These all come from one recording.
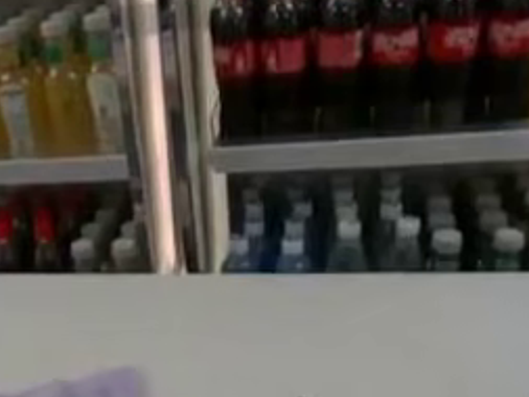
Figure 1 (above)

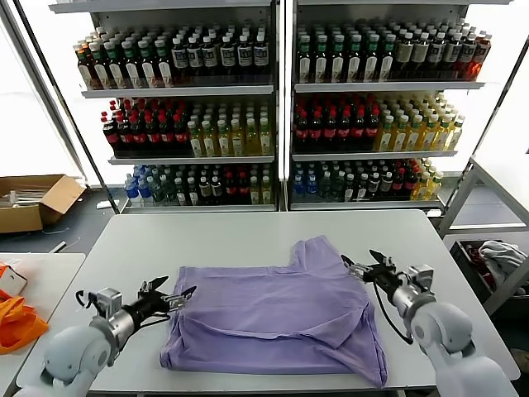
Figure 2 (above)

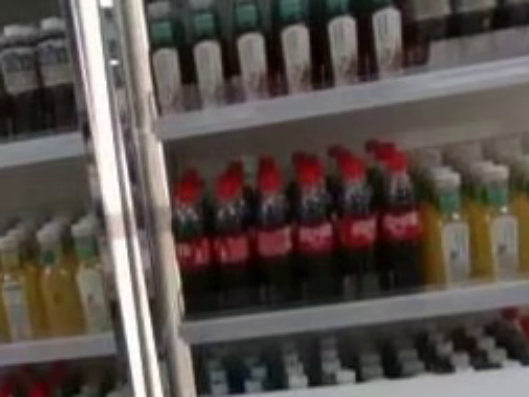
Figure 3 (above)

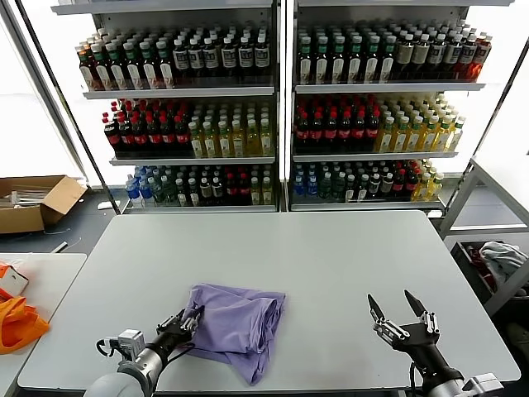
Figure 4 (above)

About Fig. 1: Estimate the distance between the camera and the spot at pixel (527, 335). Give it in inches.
16.3
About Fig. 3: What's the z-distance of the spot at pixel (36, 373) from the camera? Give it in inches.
52.9
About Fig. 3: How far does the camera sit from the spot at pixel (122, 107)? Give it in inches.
42.7
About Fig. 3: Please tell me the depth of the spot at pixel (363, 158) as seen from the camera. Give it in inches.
54.0
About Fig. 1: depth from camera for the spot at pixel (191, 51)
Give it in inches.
39.2
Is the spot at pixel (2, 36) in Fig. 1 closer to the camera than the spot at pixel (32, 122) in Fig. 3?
yes
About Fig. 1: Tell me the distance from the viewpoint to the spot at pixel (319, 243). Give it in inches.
43.3
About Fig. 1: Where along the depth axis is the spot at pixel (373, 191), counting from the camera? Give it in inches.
47.3
